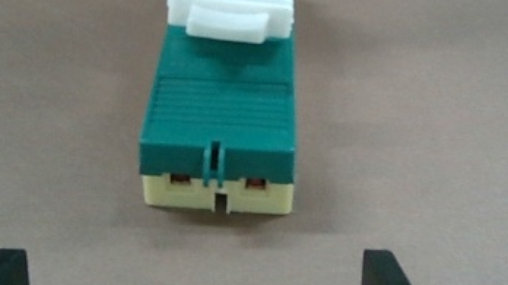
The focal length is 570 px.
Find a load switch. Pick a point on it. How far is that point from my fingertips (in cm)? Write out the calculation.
Where the fingertips would meet: pixel (192, 281), depth ~ 16.4 cm
Load switch: pixel (224, 100), depth ~ 16.5 cm
Ahead = object depth - fingertip depth = 16.5 - 16.4 = 0.1 cm
Right of the fingertips ~ 0.9 cm
Down from the fingertips ~ -5.3 cm
Straight-line distance = sqrt(ahead**2 + right**2 + down**2) = sqrt(0.1**2 + 0.9**2 + (-5.3)**2) = 5.4 cm
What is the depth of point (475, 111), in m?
0.202
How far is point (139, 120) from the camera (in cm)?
19.8
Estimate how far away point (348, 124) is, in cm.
19.8
